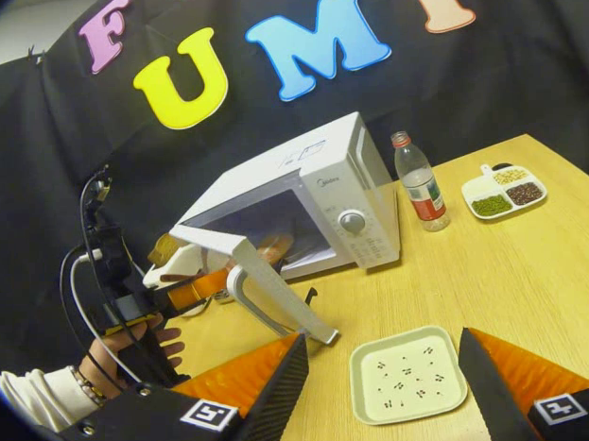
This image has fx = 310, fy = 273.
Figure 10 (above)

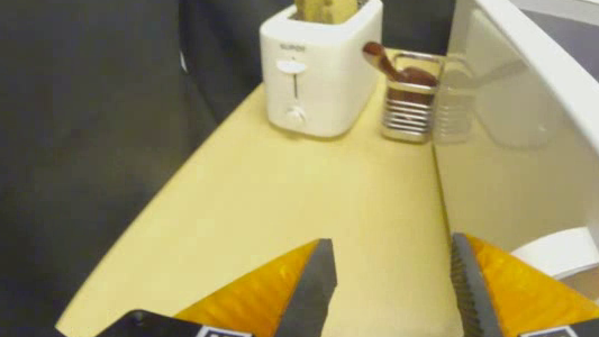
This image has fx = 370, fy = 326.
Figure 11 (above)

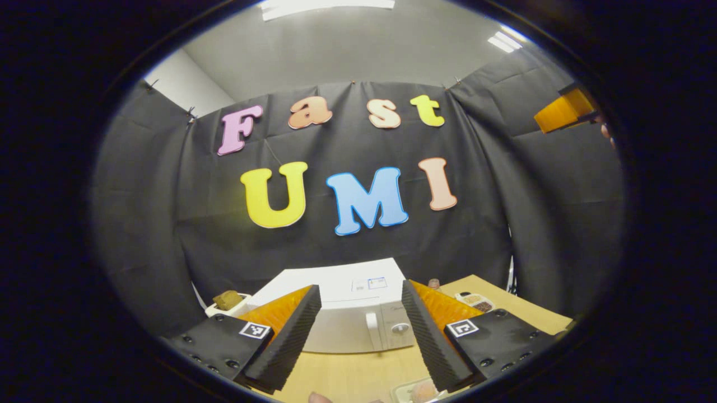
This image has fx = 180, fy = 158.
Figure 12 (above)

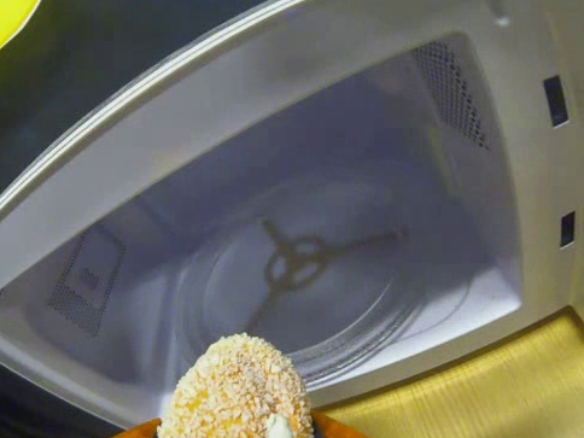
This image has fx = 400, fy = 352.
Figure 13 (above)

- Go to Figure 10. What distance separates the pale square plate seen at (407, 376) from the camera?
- 32.1 centimetres.
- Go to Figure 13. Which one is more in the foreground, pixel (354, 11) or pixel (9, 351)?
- Pixel (354, 11).
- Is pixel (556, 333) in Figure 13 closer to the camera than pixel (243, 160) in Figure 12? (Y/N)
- Y.
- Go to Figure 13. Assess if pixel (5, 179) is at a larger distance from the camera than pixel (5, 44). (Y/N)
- Y.
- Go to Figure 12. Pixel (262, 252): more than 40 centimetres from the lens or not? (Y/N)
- Y.
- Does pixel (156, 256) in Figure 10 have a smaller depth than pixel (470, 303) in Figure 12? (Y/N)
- N.
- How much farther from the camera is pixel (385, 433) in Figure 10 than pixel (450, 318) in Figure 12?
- 19.1 centimetres.
